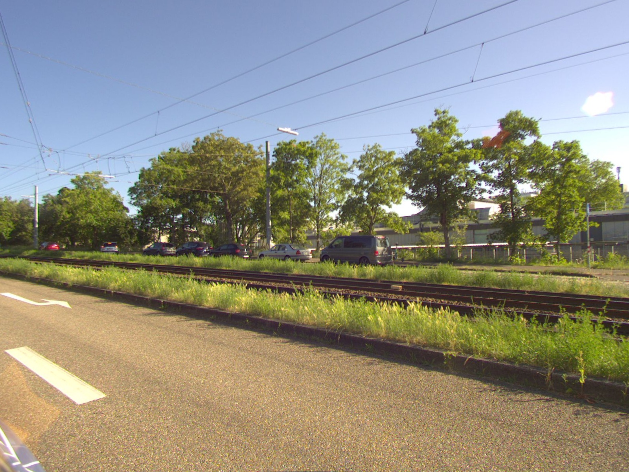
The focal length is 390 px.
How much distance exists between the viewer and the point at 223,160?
1531 inches

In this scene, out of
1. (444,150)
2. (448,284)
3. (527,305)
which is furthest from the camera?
(444,150)

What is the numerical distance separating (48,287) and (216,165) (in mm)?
27597

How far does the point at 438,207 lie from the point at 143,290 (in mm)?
19961

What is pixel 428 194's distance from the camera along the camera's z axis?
25.5m

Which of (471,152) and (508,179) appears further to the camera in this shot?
(508,179)

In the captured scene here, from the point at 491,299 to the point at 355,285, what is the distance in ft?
16.8

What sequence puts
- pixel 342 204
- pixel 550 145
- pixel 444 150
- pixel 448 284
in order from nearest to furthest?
1. pixel 448 284
2. pixel 550 145
3. pixel 444 150
4. pixel 342 204

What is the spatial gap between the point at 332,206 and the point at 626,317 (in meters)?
30.1

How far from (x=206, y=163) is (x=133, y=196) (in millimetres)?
16026

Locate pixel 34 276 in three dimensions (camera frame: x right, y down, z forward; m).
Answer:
(-11.01, 1.55, 15.31)

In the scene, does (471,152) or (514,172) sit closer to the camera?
(471,152)

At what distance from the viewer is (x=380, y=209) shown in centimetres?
3570

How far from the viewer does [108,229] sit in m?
62.8

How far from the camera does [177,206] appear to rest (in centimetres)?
4927

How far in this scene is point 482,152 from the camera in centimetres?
2519

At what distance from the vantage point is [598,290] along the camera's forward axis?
10538 mm

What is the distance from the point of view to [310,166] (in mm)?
37658

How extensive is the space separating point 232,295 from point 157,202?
42.4 meters

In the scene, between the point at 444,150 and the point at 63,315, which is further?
the point at 444,150

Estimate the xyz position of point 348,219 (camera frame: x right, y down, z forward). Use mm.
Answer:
(2957, -1377, 34134)

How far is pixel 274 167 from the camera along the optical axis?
36.3m

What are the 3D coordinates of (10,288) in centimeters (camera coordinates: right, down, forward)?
(-1023, 172, 1311)
